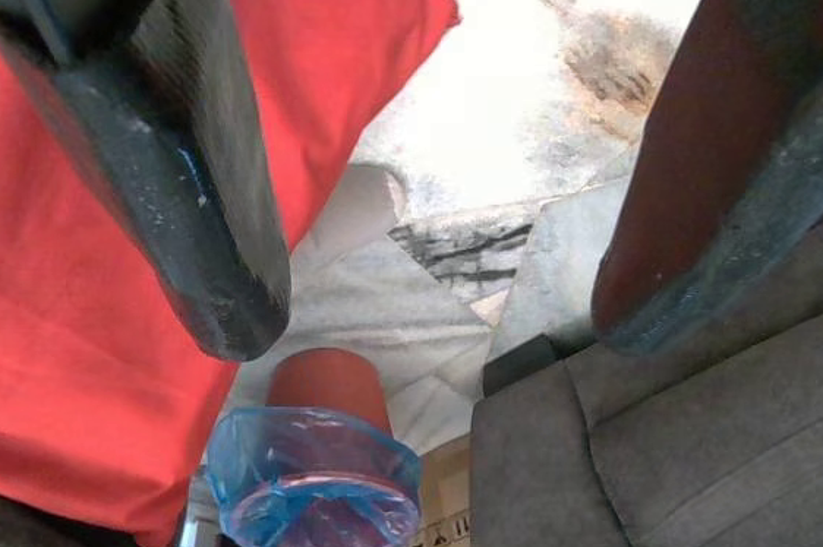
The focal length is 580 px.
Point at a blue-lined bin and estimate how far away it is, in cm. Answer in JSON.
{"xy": [312, 480], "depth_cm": 75.1}
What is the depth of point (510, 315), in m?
0.932
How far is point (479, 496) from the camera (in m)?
0.853
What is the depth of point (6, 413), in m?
0.345
